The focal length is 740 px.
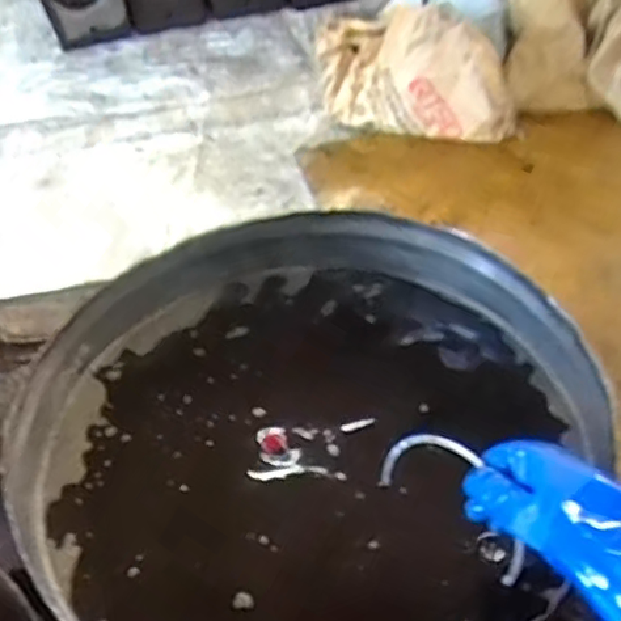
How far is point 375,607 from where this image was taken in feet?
2.143

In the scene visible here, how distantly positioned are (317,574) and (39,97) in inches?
64.48

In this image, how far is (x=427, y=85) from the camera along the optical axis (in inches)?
58.84

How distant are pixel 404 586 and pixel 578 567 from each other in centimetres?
18.4

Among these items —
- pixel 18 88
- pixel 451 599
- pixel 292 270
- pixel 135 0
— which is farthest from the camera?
pixel 135 0

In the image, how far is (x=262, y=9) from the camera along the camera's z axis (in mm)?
2316

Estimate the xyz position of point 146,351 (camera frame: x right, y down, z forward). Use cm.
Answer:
(-19.5, 4.9, 88.2)

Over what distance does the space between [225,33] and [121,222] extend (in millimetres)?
871

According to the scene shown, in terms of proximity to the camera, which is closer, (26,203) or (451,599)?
(451,599)

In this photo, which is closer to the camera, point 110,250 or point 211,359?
point 211,359

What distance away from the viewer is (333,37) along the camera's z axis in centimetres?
166.5

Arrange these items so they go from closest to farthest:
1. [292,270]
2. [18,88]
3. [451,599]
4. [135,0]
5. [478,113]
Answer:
[451,599], [292,270], [478,113], [18,88], [135,0]

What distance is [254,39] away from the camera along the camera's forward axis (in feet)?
7.152

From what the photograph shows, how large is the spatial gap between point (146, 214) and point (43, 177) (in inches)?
9.13

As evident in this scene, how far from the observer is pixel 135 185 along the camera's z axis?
1551 mm

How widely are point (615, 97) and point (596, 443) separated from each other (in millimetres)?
1074

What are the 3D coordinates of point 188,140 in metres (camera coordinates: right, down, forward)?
(-0.286, -0.395, 1.737)

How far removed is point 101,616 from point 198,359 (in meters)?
0.302

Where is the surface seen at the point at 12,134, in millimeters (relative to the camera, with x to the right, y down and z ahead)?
(-658, -389, 1648)

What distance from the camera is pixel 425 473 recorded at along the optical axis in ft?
2.328

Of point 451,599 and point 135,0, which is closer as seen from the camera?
point 451,599

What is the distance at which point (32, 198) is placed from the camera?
153.9cm

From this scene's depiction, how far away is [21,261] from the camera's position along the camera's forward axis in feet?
5.000
